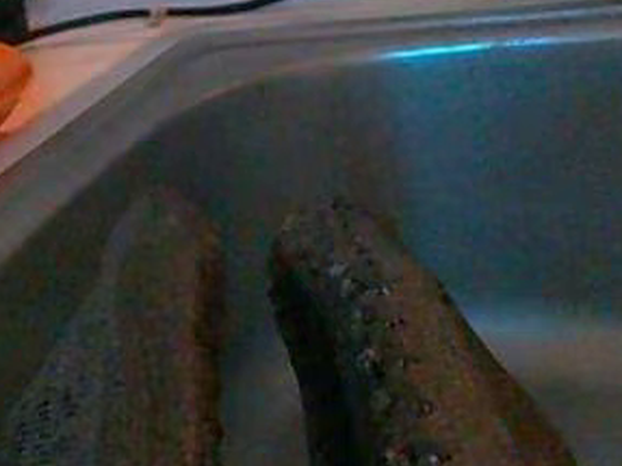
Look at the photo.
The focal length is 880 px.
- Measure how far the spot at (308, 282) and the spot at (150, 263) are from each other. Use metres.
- about 0.015 metres
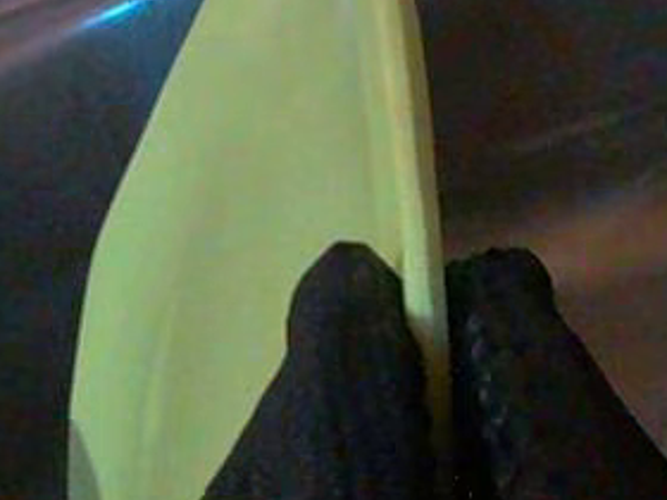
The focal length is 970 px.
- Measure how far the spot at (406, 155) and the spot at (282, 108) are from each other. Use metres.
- about 0.090 metres
